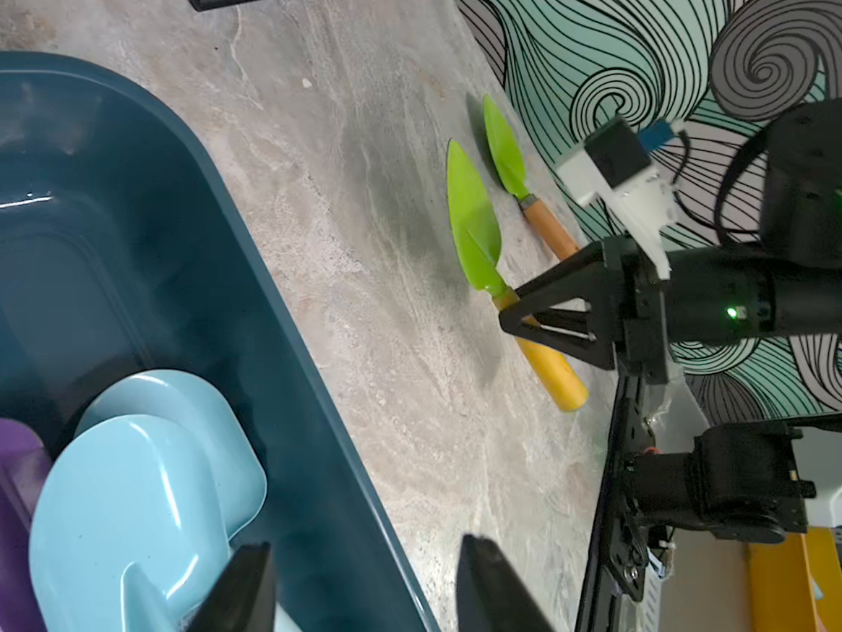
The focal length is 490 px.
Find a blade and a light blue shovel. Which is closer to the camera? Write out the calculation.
Blade: at (504, 149), depth ≈ 51.3 cm
Light blue shovel: at (157, 478), depth ≈ 19.0 cm
Comparison: 19.0 < 51.3
Closer to the camera: light blue shovel
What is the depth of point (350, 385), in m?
0.300
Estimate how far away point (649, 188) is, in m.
0.287
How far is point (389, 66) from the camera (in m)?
0.421
